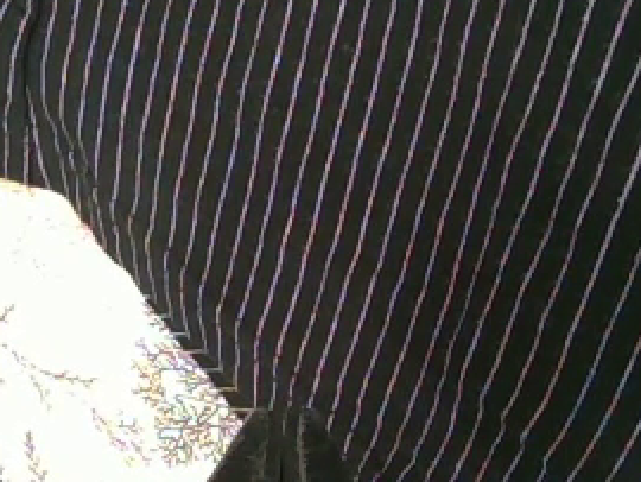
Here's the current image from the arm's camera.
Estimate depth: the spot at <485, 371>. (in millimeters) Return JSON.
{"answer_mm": 170}
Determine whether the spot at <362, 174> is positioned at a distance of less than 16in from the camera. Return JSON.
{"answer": true}
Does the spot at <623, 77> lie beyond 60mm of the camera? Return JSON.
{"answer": true}
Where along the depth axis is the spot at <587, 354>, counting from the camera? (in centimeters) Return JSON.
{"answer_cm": 15.8}
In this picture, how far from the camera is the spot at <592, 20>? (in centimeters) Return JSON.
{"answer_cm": 14.1}
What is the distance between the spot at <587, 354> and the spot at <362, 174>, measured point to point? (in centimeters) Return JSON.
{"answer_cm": 5.1}
